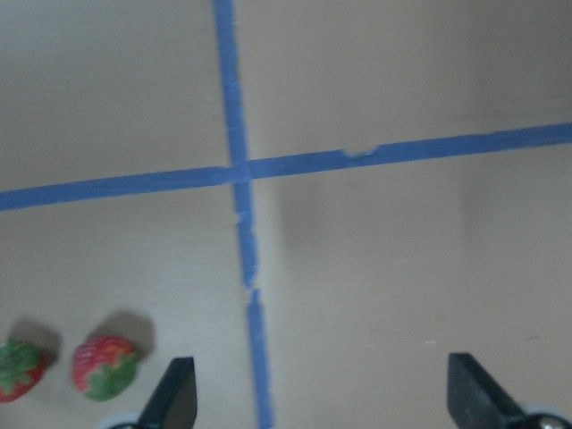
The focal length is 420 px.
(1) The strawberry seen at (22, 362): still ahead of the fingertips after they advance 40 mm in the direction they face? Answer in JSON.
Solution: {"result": true}
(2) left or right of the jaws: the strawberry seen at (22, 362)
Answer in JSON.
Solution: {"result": "left"}
